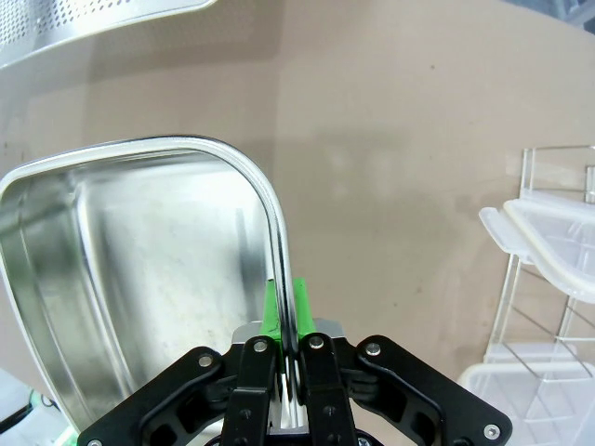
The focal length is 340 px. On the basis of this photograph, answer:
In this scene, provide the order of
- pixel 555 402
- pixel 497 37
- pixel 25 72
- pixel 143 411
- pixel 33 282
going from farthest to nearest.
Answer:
pixel 25 72
pixel 555 402
pixel 497 37
pixel 33 282
pixel 143 411

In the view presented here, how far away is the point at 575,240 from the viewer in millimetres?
267

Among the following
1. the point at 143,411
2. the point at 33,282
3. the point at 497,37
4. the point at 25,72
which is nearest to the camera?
the point at 143,411

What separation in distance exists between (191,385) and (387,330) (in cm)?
25.7

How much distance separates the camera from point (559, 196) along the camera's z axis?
10.54 inches

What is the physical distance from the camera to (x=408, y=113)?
28.4cm

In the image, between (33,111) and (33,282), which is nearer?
(33,282)

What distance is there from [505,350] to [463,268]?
11.0 cm

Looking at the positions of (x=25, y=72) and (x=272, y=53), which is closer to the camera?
(x=272, y=53)

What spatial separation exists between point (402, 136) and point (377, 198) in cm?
6.1

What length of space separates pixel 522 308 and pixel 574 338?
3.62 inches

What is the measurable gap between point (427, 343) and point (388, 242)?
0.366 ft

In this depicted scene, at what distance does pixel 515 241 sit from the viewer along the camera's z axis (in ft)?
0.595

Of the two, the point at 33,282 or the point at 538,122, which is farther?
the point at 538,122

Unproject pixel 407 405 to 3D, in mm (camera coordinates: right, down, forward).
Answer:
(32, 52, 87)

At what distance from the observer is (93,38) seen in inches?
12.66

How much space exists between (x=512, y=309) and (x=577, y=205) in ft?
0.427

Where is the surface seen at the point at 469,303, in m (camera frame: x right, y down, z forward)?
(0.168, 0.072, 0.297)

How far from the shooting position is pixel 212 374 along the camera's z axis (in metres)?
0.097

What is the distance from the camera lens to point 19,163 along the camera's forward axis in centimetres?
36.4

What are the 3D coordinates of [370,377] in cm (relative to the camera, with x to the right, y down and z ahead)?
(2.3, 4.7, 9.8)

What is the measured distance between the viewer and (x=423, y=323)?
30.7cm

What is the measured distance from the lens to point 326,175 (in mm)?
303
